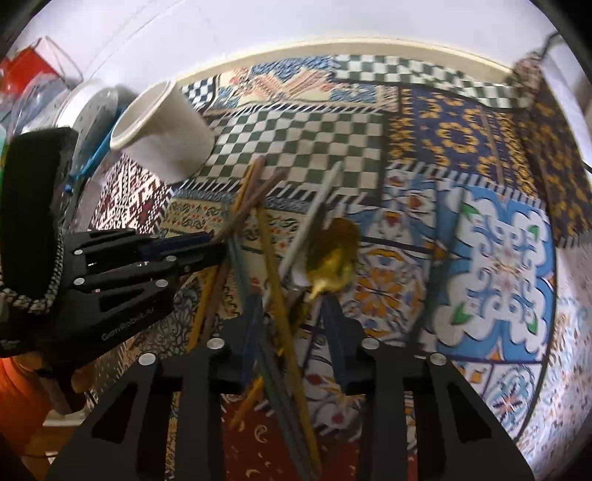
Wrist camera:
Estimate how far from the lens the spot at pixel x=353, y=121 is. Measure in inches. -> ~7.4 in
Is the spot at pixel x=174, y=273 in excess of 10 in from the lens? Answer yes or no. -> no
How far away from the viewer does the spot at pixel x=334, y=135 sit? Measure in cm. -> ~18.8 cm
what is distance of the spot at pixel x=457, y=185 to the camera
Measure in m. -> ~0.140 m
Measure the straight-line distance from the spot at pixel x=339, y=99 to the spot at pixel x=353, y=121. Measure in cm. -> ~4.3 cm
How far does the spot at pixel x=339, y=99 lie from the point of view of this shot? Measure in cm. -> ~20.4 cm
